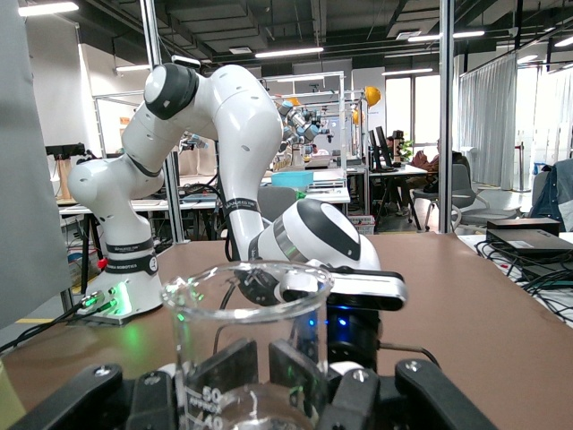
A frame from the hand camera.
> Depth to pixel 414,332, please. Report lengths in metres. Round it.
0.72 metres.
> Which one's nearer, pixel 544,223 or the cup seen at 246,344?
The cup seen at 246,344.
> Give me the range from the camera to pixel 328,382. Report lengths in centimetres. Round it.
11 centimetres.
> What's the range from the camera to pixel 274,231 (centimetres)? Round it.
46 centimetres.
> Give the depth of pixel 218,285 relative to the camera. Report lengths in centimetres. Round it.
12 centimetres.
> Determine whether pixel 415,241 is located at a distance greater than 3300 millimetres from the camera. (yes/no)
No.
